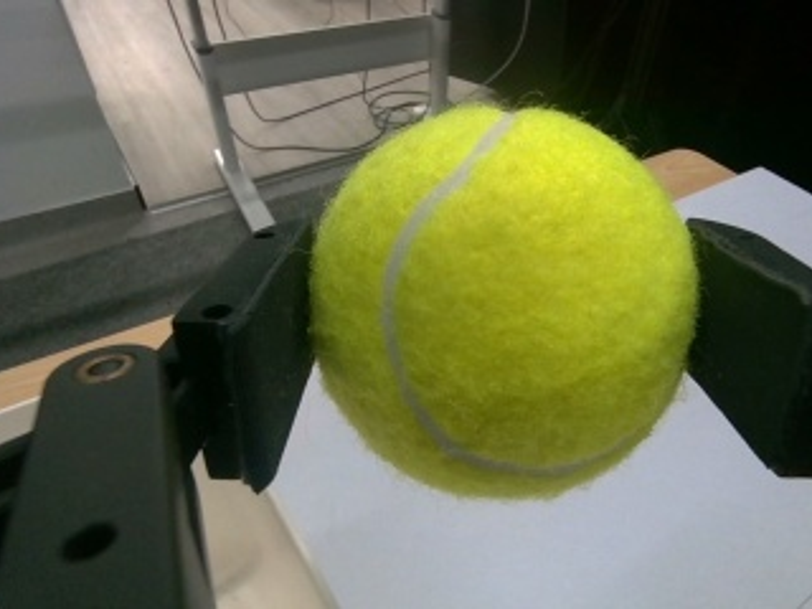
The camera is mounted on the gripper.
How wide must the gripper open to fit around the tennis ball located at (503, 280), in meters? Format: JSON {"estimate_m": 0.069}
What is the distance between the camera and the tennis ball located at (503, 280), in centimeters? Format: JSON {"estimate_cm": 8.4}
